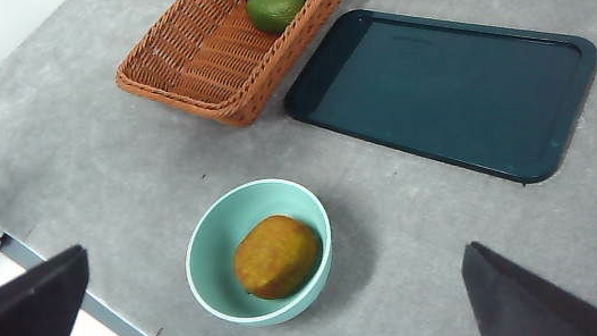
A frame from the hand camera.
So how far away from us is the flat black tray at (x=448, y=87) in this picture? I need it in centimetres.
Approximately 49.3 cm.
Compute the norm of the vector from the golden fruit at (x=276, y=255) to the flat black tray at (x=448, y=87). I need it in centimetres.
Approximately 23.5 cm.
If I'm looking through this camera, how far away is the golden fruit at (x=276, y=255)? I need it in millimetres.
Approximately 403 mm.
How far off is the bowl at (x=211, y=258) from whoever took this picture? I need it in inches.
Approximately 17.1 in.
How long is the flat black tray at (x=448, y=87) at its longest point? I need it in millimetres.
Approximately 271 mm.
